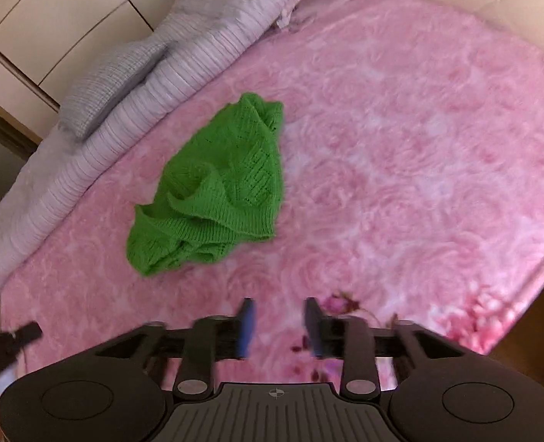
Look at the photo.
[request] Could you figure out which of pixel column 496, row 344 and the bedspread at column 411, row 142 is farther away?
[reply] bedspread at column 411, row 142
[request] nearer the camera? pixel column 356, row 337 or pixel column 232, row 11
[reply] pixel column 356, row 337
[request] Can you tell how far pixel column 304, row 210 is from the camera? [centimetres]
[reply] 43.9
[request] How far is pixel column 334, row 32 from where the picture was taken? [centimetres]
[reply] 62.2
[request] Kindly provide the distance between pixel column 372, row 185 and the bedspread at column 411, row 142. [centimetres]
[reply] 10.8
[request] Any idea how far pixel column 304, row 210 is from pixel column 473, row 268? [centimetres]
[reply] 26.4
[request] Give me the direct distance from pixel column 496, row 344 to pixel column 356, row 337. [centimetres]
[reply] 34.8
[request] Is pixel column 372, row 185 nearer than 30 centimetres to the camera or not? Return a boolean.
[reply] False
